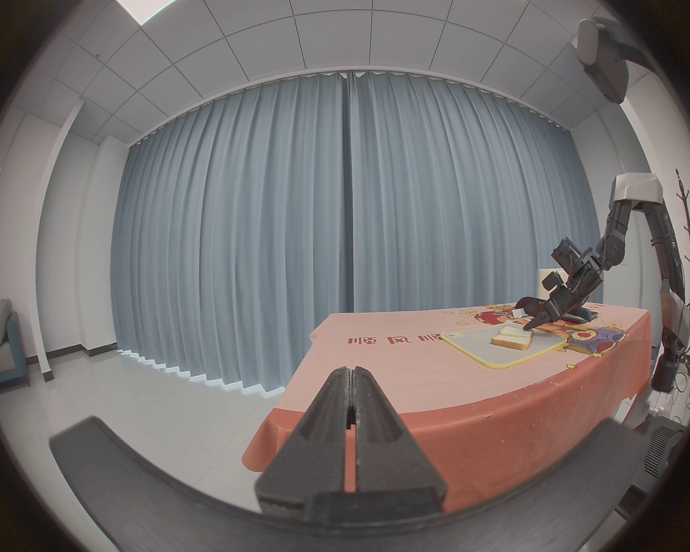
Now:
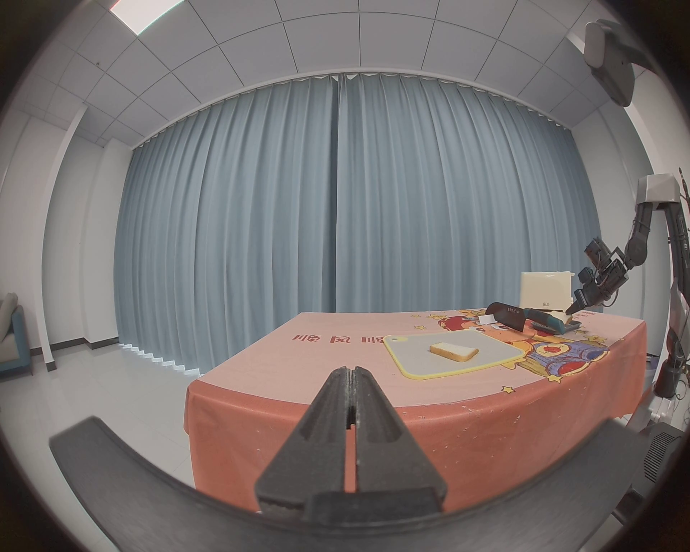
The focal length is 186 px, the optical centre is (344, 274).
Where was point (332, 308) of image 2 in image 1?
[351, 308]
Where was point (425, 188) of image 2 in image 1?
[438, 187]
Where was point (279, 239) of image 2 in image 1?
[292, 238]
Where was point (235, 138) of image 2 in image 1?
[241, 134]
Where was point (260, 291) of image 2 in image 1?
[271, 293]
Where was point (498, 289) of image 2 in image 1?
[508, 286]
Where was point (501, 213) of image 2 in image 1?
[509, 212]
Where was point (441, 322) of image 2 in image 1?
[478, 318]
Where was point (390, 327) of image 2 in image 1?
[434, 324]
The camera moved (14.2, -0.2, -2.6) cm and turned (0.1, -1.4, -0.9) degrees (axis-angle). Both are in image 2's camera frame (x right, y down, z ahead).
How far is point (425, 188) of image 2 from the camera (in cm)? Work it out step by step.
Match in image 1: (438, 187)
Lens distortion: too large to triangulate
Depth ≈ 119.1 cm
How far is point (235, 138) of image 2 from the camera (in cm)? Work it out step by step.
Match in image 1: (241, 134)
Lens distortion: too large to triangulate
Depth ≈ 132.9 cm
